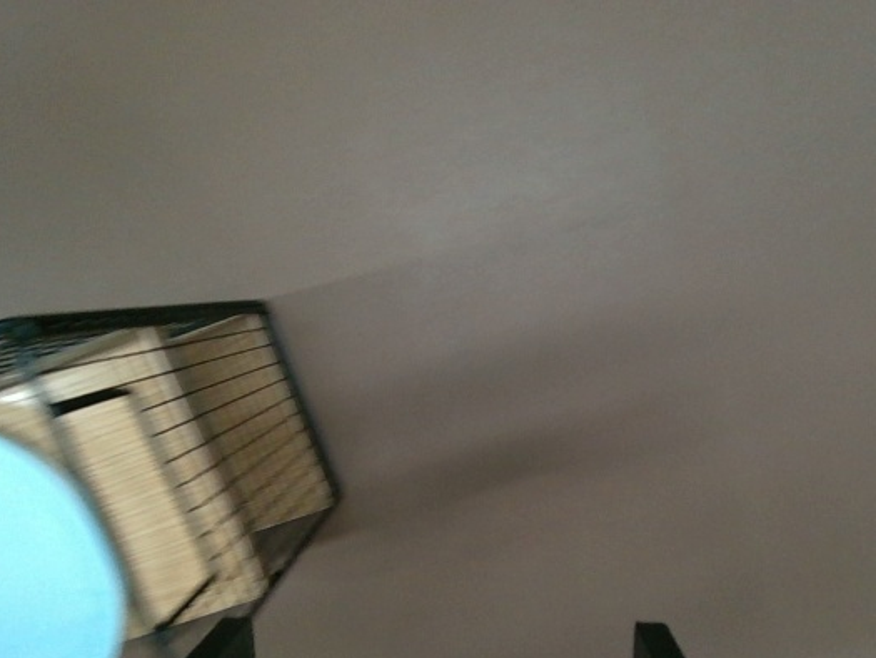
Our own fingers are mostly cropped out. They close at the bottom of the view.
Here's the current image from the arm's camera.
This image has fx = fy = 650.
Tool tip moves 0.21 m along its heading. Still short of the plate near <22, 587> afterwards?
Answer: no
how much to nudge the hand left or right for the plate near <22, 587>
No need to be exact. Answer in a sentence.
Answer: In the left-right direction, the plate near <22, 587> is displaced from the claw by 0.22 m to the left.
